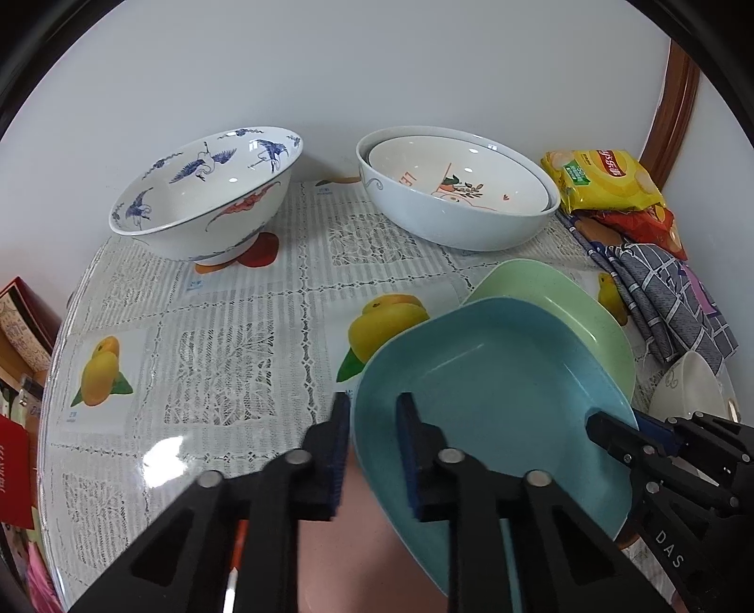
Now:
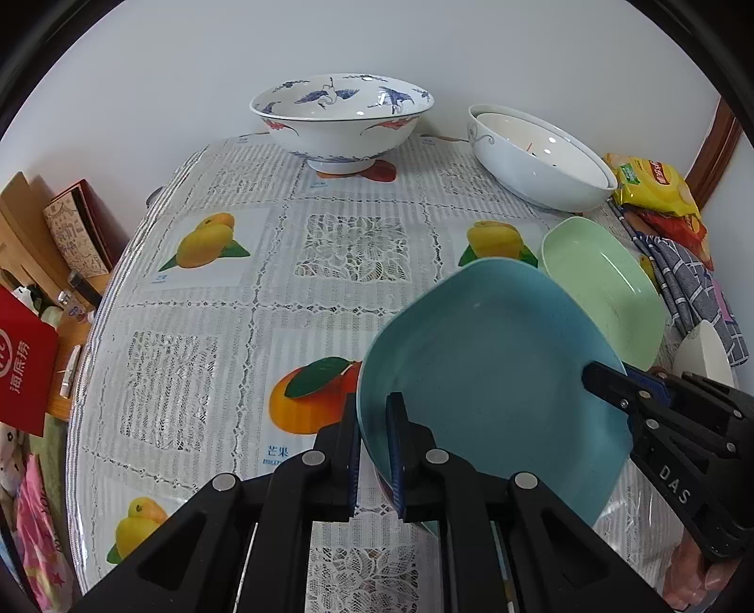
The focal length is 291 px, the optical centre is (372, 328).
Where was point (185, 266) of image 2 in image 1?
[88, 403]
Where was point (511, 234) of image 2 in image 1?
[411, 312]
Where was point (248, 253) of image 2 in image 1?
[131, 389]
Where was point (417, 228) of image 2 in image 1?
[292, 332]
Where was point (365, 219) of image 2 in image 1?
[236, 329]
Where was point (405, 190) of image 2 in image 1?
[285, 273]
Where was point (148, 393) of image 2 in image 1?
[87, 529]
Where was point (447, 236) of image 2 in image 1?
[324, 340]
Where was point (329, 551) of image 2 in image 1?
out of view
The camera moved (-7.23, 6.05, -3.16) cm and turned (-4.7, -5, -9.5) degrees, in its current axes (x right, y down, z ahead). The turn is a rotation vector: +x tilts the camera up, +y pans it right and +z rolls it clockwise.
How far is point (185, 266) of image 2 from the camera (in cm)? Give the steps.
Same point in image 1: (88, 403)
Lens distortion: too large to triangulate
Depth: about 19.7 cm
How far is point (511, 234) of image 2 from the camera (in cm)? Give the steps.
Same point in image 1: (411, 312)
Lens distortion: too large to triangulate
Depth: about 21.9 cm
